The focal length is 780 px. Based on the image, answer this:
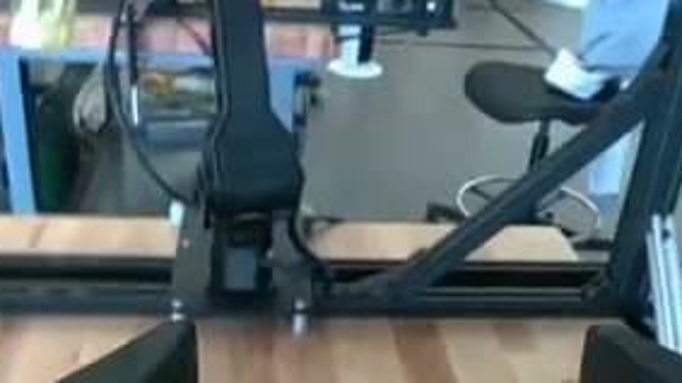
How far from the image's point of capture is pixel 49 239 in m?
0.790

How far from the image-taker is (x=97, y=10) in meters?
1.645

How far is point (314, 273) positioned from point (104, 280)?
19.1cm

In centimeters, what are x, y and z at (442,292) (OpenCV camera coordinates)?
(9.4, 9.4, 72.3)

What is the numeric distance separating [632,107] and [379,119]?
284.6 cm

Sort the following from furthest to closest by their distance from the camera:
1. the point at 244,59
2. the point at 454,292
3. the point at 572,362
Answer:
1. the point at 454,292
2. the point at 572,362
3. the point at 244,59

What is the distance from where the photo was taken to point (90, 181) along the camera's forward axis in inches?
94.46

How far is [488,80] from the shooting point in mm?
2314

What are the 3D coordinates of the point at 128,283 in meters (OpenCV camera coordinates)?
(-0.193, 0.084, 0.705)

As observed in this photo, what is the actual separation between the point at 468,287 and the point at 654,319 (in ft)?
0.566

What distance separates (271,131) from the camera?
642mm

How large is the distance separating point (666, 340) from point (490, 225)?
181mm

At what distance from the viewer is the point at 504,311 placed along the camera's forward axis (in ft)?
2.363

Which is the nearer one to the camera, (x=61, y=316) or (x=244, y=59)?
(x=244, y=59)

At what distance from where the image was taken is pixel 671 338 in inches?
26.21

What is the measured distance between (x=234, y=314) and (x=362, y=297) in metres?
0.115

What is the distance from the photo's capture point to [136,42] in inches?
62.45

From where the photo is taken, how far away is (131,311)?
68.2 centimetres

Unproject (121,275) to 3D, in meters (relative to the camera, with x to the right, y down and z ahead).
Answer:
(-0.202, 0.078, 0.714)

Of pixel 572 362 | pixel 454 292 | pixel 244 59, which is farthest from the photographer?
pixel 454 292

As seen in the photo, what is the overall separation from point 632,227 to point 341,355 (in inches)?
11.21
